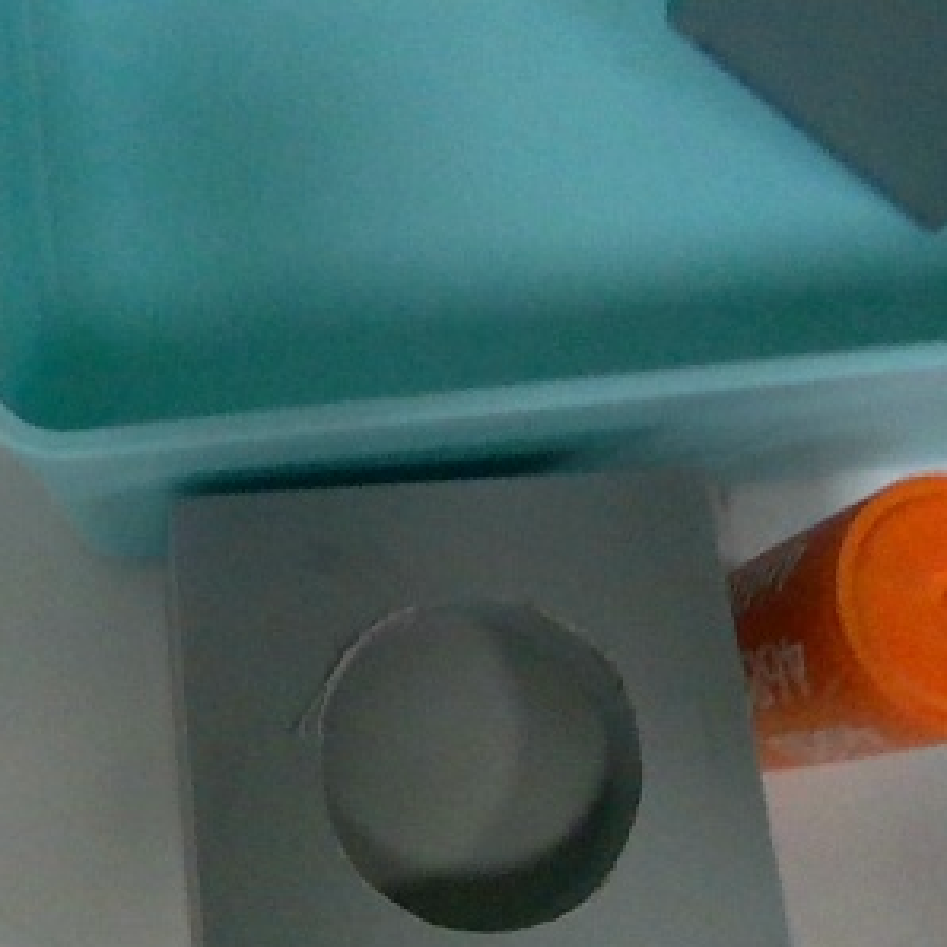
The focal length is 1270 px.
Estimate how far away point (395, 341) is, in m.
0.291
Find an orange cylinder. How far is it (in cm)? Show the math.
Position in the image: (910, 624)
Opposite edges: (883, 490), (931, 743)
Size in the image = √((931 - 883)² + (743 - 490)²) = 258 px
Actual size ≈ 4.2 cm
Distance = focal length × actual size / size in the image = 1270 × 4.2 / 258 = 20.7 cm
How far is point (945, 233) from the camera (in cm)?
32.0
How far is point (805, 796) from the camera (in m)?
0.280
